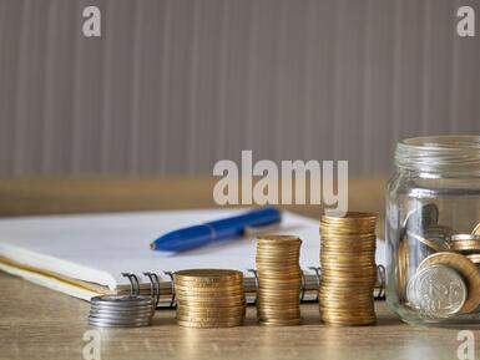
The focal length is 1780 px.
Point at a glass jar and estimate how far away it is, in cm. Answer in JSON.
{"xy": [460, 232], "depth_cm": 67.7}
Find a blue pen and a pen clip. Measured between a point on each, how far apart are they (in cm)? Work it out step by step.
Blue pen: pixel (216, 231), depth ~ 84.5 cm
Pen clip: pixel (261, 229), depth ~ 90.5 cm
Gap in the image plane ~ 2.1 cm
Depth gap = 90.5 - 84.5 = 6.0 cm
Total distance = sqrt(gap in the image plane**2 + depth gap**2) = sqrt(2.1**2 + 6.0**2) = 6.4 cm
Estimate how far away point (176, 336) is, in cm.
66.2
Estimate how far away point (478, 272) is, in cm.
65.6
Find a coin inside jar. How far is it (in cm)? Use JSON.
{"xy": [464, 272], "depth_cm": 65.7}
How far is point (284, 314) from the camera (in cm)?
68.7
